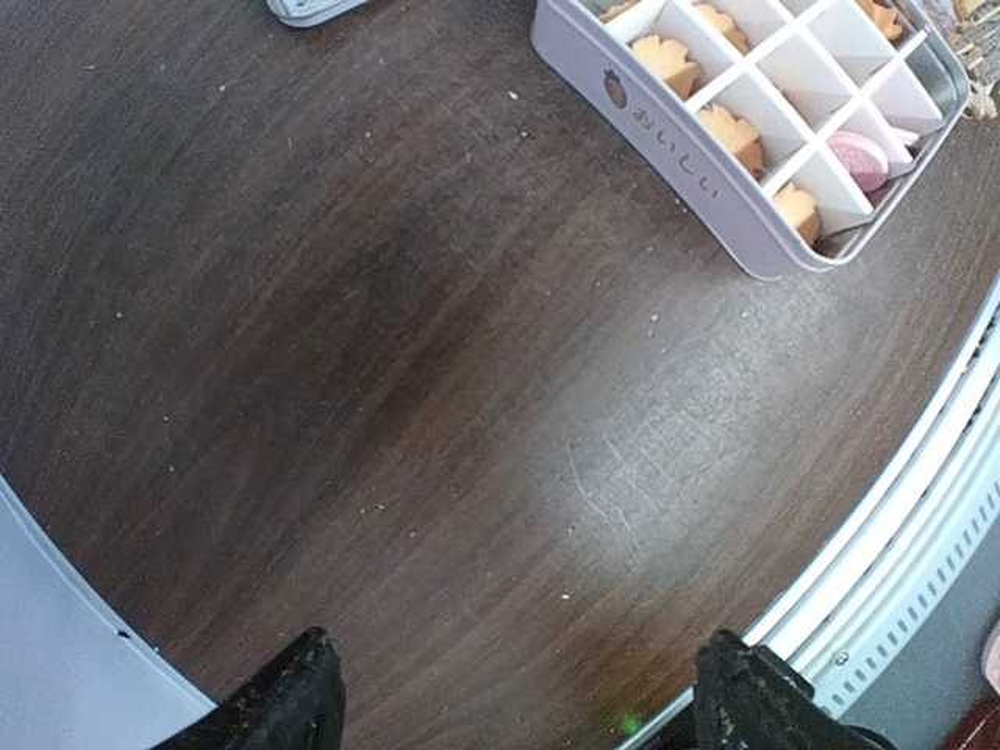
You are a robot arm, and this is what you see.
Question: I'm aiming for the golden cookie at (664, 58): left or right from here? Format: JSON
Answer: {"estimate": "right"}

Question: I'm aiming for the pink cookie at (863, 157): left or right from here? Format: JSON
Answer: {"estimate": "right"}

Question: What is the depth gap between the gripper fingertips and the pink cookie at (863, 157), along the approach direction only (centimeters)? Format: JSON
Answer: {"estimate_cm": 16.0}

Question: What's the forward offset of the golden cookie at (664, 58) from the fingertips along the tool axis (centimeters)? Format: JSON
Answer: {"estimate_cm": 17.8}

